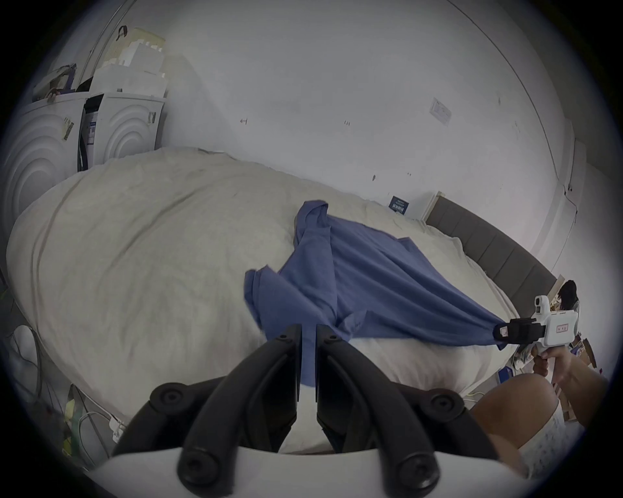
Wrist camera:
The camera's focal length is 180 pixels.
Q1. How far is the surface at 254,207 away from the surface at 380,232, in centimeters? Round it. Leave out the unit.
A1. 40

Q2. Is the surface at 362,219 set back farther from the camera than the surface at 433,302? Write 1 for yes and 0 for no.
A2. 1

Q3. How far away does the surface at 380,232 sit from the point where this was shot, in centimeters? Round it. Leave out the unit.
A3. 58

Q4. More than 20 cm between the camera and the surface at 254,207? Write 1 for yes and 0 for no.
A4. 1

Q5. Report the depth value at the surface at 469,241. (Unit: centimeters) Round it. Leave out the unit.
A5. 90

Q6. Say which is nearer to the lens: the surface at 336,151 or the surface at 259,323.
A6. surface at 259,323

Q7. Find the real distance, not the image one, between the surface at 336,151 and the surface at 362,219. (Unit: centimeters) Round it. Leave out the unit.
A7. 67

